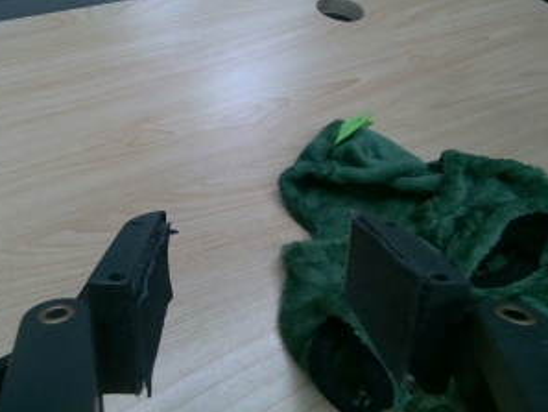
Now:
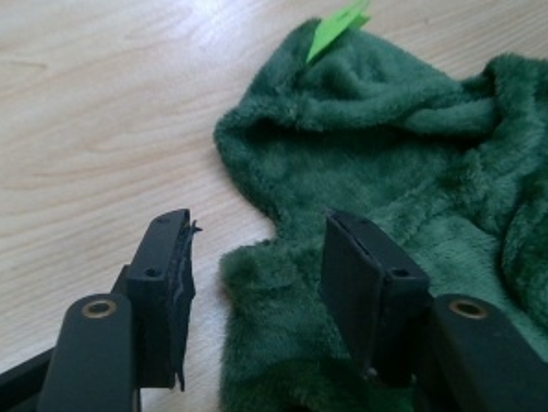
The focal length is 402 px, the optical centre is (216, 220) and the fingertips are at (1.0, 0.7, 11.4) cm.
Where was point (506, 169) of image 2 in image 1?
[447, 211]
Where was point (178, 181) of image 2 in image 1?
[253, 206]
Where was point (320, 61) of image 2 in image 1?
[342, 144]
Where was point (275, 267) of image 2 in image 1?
[313, 251]
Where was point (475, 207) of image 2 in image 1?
[430, 233]
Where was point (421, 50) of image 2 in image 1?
[406, 144]
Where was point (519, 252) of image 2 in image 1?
[452, 256]
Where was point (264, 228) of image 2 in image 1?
[305, 236]
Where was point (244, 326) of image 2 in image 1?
[294, 281]
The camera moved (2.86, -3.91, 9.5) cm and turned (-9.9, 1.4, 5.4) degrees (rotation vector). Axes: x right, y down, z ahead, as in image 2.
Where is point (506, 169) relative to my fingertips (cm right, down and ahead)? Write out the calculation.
Same point in image 1: (447, 211)
Lens distortion: small
Corrected for the turn = (447, 211) rotated by (9.9, -1.4, -5.4) degrees = (434, 120)
Shift in x = 434 - 506 = -72 px
Pixels from centre = 434 - 216 = 218 px
Depth = (focal length · move right - pixels from centre · move ahead) / shift = (402 · 2.86 - 218 · 9.5) / (-72) = (1149.72 - 2071) / (-72) = -921.28 / (-72) = 12.8 cm
Right of the camera ≈ 9.4 cm
Down from the camera ≈ -1.6 cm
From the fingertips = (right, down, depth) - fingertips = (9.4, -1.6, 12.8) - (1.0, 0.7, 11.4) = (8.4, -2.3, 1.4) cm
Between the fingers? no
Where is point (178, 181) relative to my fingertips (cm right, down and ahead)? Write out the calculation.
Same point in image 1: (253, 206)
Lens distortion: small
Corrected for the turn = (253, 206) rotated by (9.9, -1.4, -5.4) degrees = (239, 132)
Shift in x = 239 - 178 = 61 px
Pixels from centre = 239 - 216 = 23 px
Depth = (focal length · move right - pixels from centre · move ahead) / shift = (402 · 2.86 - 23 · 9.5) / 61 = (1149.72 - 218.5) / 61 = 931.22 / 61 = 15.3 cm
Right of the camera = (x - centre x) · depth / focal length = (178 - 216) · 15.3 / 402 = -1.4 cm
Down from the camera = (y - centre y) · depth / focal length = (181 - 220) · 15.3 / 402 = -1.5 cm
From the fingertips = (right, down, depth) - fingertips = (-1.4, -1.5, 15.3) - (1.0, 0.7, 11.4) = (-2.4, -2.2, 3.9) cm
Between the fingers? no
